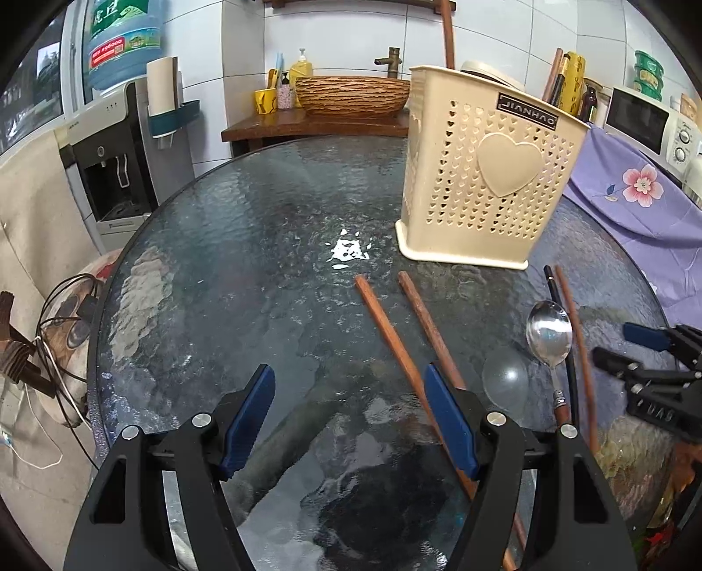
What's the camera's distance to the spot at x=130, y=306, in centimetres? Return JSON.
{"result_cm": 17.8}

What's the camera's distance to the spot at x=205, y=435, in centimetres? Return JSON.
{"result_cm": 6.2}

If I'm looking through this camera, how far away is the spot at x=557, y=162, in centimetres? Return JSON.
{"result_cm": 14.1}

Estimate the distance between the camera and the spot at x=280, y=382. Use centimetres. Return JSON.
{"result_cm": 14.8}

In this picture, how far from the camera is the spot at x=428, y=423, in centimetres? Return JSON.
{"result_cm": 13.3}

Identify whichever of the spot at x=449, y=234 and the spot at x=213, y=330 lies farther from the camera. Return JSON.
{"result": "spot at x=449, y=234"}

